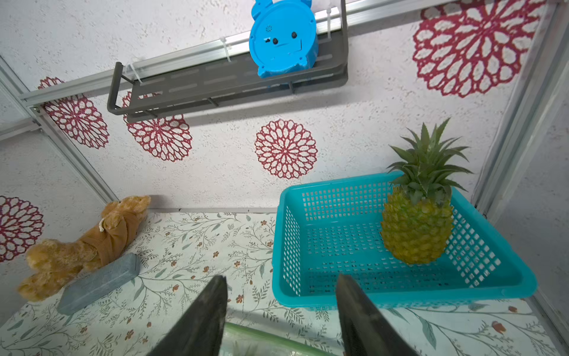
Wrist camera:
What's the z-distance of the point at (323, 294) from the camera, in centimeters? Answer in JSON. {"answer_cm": 39.0}
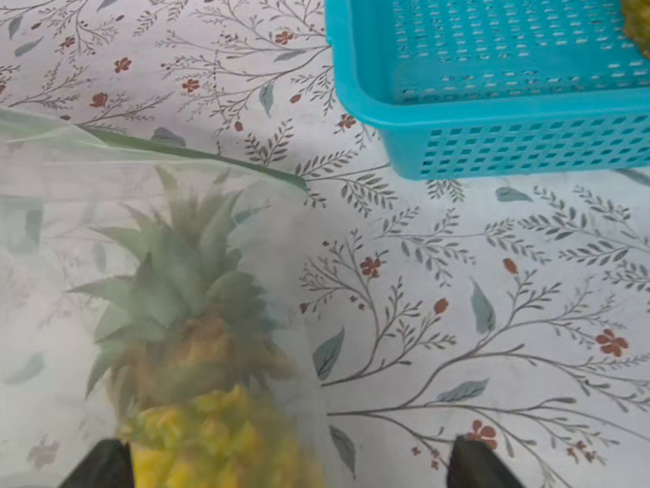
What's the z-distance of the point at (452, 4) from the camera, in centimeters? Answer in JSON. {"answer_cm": 43.6}
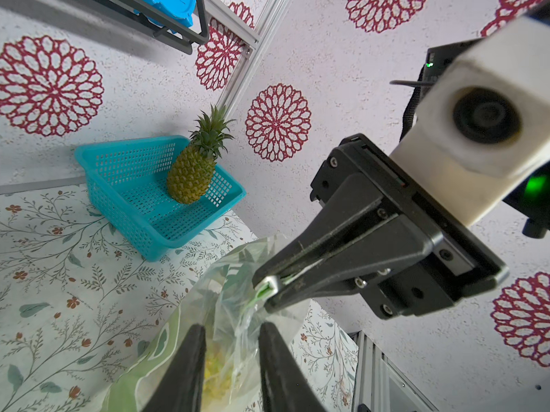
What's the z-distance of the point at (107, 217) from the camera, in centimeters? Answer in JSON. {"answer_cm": 41.5}
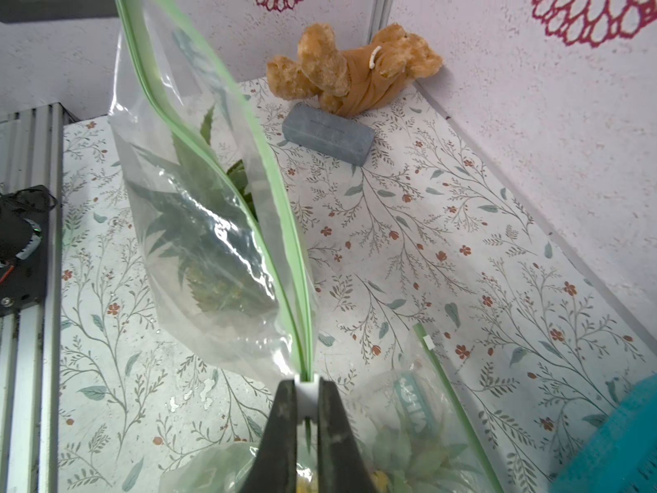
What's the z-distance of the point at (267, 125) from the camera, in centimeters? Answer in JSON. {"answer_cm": 53.3}
